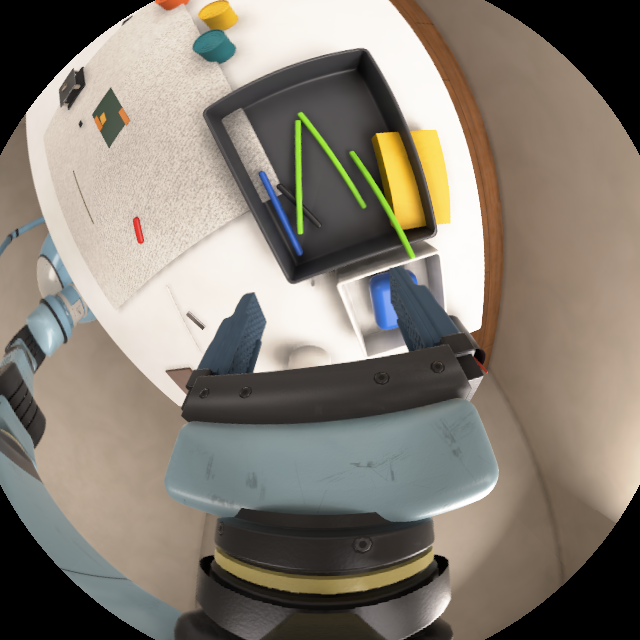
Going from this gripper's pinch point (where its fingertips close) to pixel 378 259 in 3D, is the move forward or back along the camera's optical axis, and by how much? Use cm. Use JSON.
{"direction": "forward", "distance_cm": 15.3}

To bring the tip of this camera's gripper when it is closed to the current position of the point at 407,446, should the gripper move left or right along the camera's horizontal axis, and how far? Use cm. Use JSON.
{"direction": "right", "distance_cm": 1.8}

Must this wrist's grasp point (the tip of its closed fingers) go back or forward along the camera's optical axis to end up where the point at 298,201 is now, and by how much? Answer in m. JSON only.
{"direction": "forward", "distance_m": 0.107}

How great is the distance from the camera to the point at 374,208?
281mm

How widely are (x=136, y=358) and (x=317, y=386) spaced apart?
716 mm

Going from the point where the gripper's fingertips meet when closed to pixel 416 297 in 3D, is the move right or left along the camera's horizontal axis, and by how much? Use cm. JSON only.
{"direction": "right", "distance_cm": 4.7}

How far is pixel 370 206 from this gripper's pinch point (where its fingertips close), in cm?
20.7

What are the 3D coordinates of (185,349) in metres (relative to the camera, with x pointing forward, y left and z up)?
(0.458, 0.329, -0.072)

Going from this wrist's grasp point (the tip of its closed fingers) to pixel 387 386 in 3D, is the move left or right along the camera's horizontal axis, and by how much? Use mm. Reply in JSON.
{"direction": "right", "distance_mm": 17}

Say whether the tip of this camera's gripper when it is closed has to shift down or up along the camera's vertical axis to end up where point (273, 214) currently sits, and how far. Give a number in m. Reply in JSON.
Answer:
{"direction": "up", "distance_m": 0.138}

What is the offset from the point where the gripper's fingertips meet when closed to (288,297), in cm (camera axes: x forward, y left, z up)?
(22.4, 5.8, 2.2)

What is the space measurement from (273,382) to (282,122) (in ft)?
1.060

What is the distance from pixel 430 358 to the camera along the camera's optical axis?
0.061 meters

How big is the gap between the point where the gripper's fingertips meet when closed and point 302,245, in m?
0.193

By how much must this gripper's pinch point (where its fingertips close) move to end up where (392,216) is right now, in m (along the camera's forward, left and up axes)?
(0.091, -0.090, 0.114)

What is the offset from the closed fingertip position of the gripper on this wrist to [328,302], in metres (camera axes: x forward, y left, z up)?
(0.229, -0.013, 0.014)

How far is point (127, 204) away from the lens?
0.796 feet

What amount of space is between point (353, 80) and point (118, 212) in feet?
1.491

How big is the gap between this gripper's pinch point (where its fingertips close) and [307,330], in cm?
27.0

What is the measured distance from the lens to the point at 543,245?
0.626m
